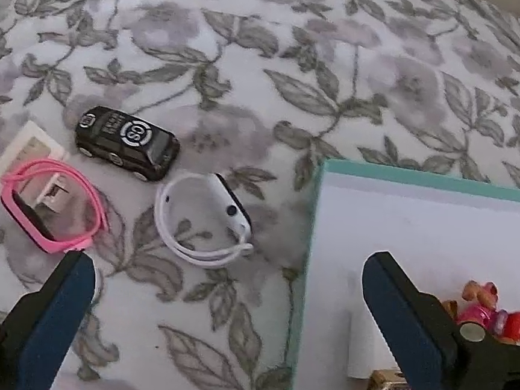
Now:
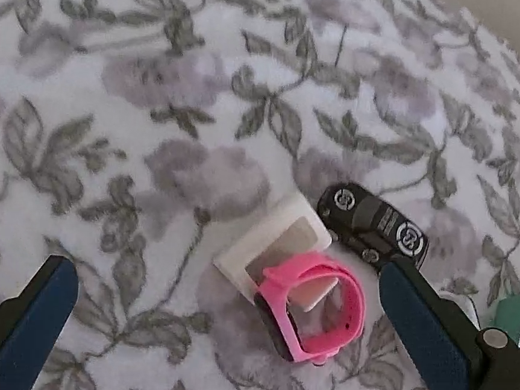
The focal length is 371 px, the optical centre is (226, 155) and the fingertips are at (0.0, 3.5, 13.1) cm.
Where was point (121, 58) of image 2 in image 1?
out of view
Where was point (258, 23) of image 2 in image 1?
[48, 22]
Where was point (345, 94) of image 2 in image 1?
[108, 46]
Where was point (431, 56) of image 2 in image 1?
out of view
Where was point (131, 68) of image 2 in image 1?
out of view
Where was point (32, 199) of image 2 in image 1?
out of view
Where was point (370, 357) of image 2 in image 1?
[136, 251]
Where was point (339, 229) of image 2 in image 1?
[86, 144]
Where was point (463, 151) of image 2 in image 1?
[245, 53]
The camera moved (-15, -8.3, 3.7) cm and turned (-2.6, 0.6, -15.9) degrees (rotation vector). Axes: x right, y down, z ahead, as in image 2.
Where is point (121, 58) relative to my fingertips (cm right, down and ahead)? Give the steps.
Match in image 1: out of view, so can't triangulate
Depth ≈ 21.6 cm
Right of the camera ≈ -6.4 cm
Down from the camera ≈ -6.0 cm
Offset = (right, down, depth) − fingertips = (-6.4, -6.0, 21.6) − (0.0, 3.5, 13.1) = (-6.4, -9.5, 8.5) cm
Is that point where the fingertips would close? no
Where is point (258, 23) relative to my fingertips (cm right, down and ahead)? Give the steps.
Match in image 1: (48, 22)
Lens distortion: too large to triangulate
Depth ≈ 25.9 cm
Right of the camera ≈ 2.3 cm
Down from the camera ≈ -9.6 cm
Offset = (right, down, depth) − fingertips = (2.3, -9.6, 25.9) − (0.0, 3.5, 13.1) = (2.3, -13.1, 12.8) cm
Is that point where the fingertips would close? no
